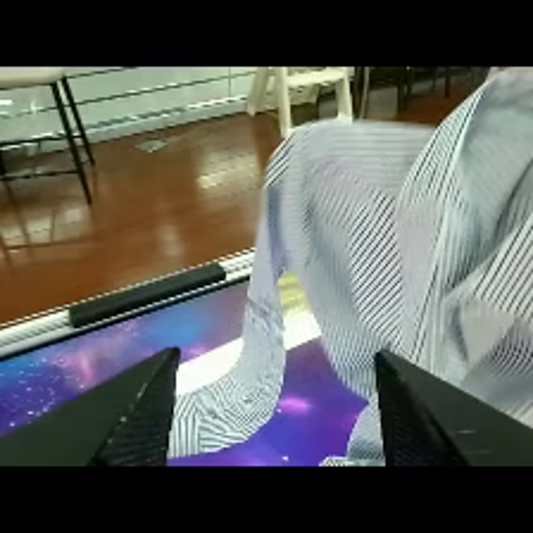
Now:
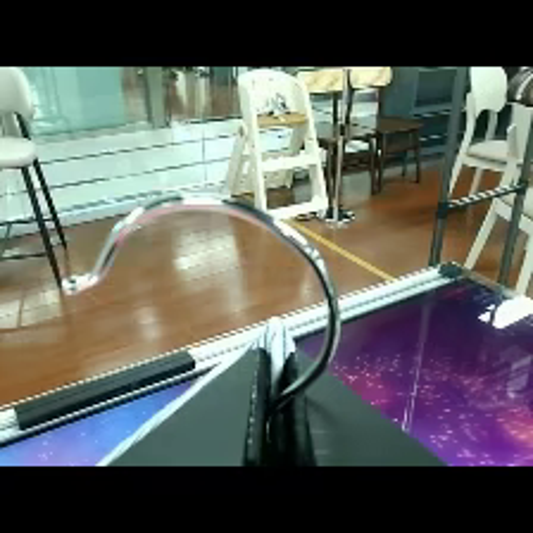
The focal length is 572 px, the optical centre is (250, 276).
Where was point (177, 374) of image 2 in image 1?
[209, 284]
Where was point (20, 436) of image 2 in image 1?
[75, 333]
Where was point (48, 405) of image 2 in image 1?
[96, 309]
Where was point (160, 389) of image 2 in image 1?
[195, 296]
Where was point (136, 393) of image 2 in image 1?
[174, 300]
